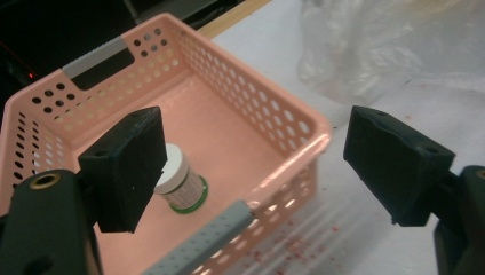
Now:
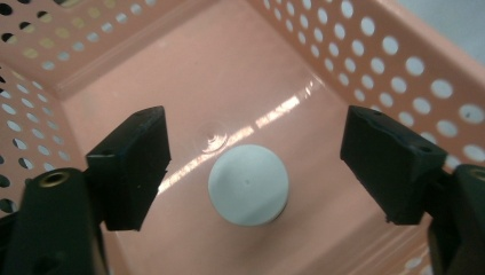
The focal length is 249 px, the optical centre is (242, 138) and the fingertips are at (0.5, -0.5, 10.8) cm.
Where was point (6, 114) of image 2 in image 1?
[34, 157]
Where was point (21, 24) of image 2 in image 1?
[56, 102]
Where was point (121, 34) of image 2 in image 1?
[117, 107]
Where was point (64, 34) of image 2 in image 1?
[81, 108]
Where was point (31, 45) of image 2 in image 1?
[60, 114]
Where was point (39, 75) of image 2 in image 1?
[62, 133]
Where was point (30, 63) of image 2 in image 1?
[57, 126]
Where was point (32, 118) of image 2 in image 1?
[49, 161]
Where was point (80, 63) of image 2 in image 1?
[90, 126]
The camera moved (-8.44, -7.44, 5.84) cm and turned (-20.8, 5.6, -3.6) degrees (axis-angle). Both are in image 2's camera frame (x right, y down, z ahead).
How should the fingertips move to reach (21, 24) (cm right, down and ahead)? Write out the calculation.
Same point in image 1: (56, 102)
Lens distortion: small
With the camera's turn undone = (56, 102) rotated by (20.8, -5.6, 3.6) degrees = (-12, -25)
Disparity in y = -25 - 24 = -49 px
Pixels from centre = -25 - 138 = -163 px
Depth = (focal length * move down - pixels from centre * move ahead) / disparity = (249 * (-7.44) - (-163) * 5.84) / (-49) = (-1852.56 - (-951.92)) / (-49) = -900.64 / (-49) = 18.4 cm
Right of the camera: about -16.5 cm
Down from the camera: about -8.4 cm
Offset = (right, down, depth) - fingertips = (-16.5, -8.4, 18.4) - (0.5, -0.5, 10.8) = (-17.0, -7.9, 7.6) cm
Between the fingers? no
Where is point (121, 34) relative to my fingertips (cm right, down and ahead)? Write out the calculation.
Same point in image 1: (117, 107)
Lens distortion: small
With the camera's turn undone = (117, 107) rotated by (20.8, -5.6, 3.6) degrees = (71, -10)
Disparity in x = 71 - 121 = -50 px
Pixels from centre = 71 - 242 = -171 px
Depth = (focal length * move right - pixels from centre * move ahead) / disparity = (249 * (-8.44) - (-171) * 5.84) / (-50) = (-2101.56 - (-998.64)) / (-50) = -1102.92 / (-50) = 22.1 cm
Right of the camera = (x - centre x) * depth / focal length = (121 - 242) * 22.1 / 249 = -10.7 cm
Down from the camera = (y - centre y) * depth / focal length = (34 - 138) * 22.1 / 249 = -9.2 cm
Offset = (right, down, depth) - fingertips = (-10.7, -9.2, 22.1) - (0.5, -0.5, 10.8) = (-11.2, -8.7, 11.3) cm
Between the fingers? no
